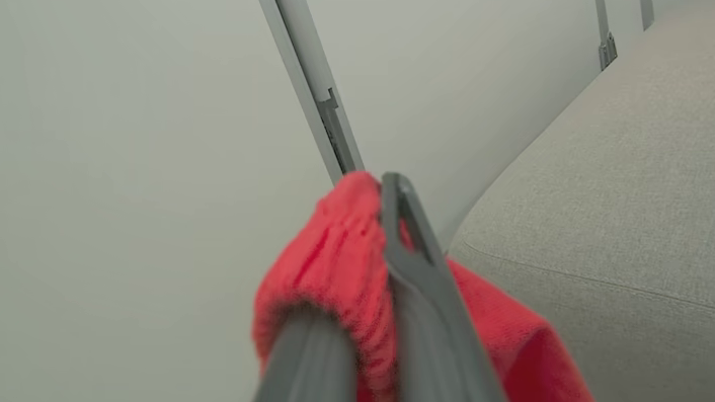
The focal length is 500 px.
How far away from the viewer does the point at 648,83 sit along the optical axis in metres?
0.71

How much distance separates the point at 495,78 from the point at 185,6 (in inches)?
28.23

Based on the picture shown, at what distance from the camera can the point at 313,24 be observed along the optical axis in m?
0.74

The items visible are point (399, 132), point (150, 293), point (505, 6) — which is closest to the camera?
point (150, 293)

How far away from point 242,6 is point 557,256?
1.678ft

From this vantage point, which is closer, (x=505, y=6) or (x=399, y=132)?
(x=399, y=132)

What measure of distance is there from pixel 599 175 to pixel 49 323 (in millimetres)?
637

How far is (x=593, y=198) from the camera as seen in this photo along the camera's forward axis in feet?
1.75

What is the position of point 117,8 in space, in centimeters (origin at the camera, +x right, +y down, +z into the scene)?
(-27.3, -22.0, 55.9)

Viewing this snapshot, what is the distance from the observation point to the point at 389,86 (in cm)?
86.8

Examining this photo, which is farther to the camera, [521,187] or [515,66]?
[515,66]

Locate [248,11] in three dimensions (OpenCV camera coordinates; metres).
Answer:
(-0.149, -0.261, 0.667)

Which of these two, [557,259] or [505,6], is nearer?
[557,259]

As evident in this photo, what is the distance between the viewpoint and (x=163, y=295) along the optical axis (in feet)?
2.11

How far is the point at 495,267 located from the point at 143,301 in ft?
1.39

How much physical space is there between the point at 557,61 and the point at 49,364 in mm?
1266

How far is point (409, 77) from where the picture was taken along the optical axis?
0.90 meters

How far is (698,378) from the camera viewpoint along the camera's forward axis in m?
0.41

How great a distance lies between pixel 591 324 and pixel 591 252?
6.9 cm

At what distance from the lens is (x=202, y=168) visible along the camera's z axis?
0.66 m

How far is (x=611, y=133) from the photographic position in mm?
628

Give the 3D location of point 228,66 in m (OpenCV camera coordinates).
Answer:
(-0.172, -0.181, 0.660)

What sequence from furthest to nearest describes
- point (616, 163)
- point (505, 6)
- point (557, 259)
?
point (505, 6) → point (616, 163) → point (557, 259)
